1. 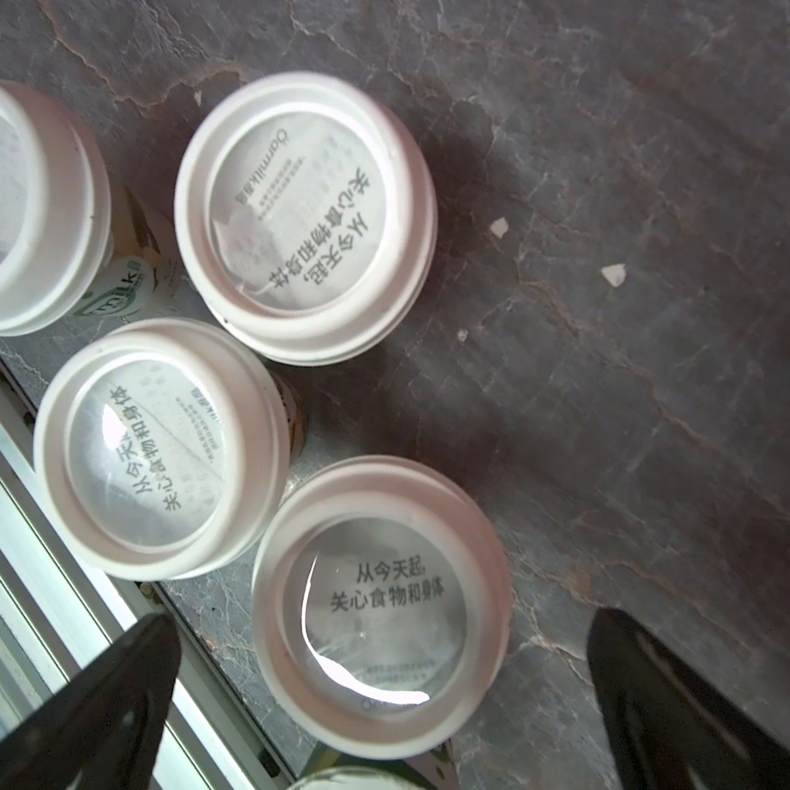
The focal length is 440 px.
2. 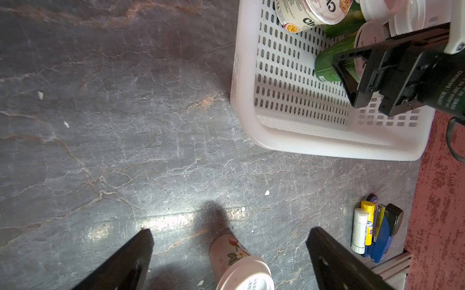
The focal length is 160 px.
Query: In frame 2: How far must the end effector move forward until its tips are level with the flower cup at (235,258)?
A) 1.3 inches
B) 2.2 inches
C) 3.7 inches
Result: B) 2.2 inches
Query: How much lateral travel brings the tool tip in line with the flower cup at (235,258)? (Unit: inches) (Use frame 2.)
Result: Right: 0.2 inches
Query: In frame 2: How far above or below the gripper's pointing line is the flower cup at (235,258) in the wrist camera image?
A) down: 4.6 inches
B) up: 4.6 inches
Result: A) down: 4.6 inches
